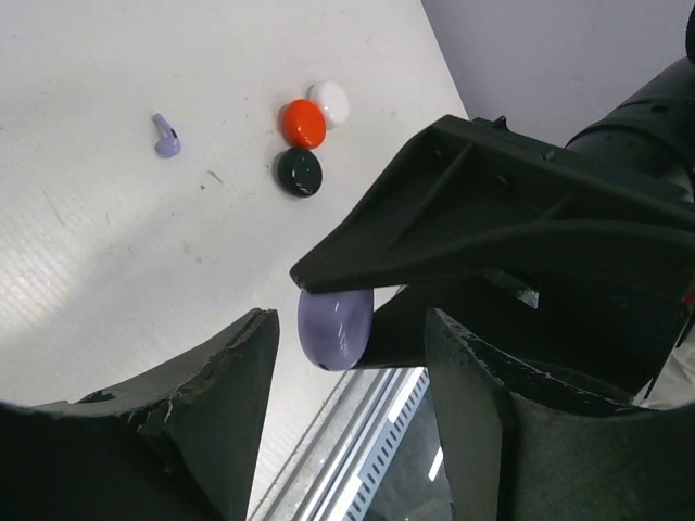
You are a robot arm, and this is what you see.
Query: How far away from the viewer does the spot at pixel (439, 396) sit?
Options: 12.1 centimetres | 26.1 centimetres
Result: 12.1 centimetres
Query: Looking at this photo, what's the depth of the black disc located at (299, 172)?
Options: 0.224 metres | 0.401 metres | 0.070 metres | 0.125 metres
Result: 0.401 metres
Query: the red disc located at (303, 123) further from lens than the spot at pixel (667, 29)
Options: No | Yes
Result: No
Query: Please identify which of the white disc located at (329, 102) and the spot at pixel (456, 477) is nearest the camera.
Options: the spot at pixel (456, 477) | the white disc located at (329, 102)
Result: the spot at pixel (456, 477)
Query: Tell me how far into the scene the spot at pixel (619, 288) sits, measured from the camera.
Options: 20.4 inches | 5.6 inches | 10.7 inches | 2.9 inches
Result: 5.6 inches
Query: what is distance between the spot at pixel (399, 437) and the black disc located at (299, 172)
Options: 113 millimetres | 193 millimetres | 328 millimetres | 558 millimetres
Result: 328 millimetres
